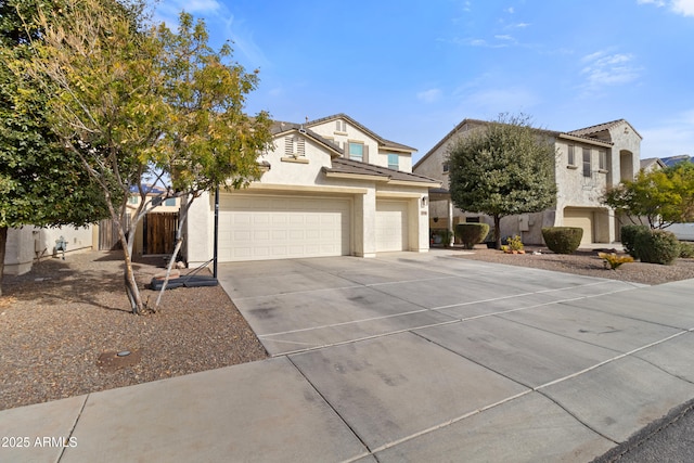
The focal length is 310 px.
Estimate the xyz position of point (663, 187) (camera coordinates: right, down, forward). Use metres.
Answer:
(13.70, -1.93, 13.62)

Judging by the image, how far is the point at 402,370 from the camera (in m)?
3.42

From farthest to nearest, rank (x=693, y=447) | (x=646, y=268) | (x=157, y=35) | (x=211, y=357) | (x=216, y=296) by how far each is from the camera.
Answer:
(x=646, y=268), (x=216, y=296), (x=157, y=35), (x=211, y=357), (x=693, y=447)

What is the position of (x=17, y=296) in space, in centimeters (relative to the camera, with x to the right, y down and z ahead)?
(-650, 129, 621)

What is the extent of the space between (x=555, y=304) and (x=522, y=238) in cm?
1668

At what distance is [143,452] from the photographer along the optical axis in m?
2.22

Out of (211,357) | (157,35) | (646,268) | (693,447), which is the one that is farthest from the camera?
(646,268)

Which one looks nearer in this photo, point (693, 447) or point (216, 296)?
point (693, 447)

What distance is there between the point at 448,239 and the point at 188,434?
18.5 metres

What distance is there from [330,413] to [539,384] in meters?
2.12

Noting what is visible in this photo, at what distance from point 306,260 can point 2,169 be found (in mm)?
8219

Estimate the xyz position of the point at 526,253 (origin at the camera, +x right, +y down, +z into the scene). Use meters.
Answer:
(8.61, 1.04, 15.08)

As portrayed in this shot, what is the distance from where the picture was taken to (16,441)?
2.33 meters

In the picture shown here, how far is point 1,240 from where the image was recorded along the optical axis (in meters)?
6.00

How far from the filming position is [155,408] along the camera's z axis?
2.74 metres

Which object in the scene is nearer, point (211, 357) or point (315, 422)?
point (315, 422)

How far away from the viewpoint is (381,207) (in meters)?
14.9

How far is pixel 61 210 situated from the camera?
208 inches

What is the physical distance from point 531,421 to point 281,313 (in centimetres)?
386

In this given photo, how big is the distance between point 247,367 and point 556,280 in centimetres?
844

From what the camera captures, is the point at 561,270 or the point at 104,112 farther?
the point at 561,270

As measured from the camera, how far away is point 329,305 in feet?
19.5

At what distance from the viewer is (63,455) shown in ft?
7.18
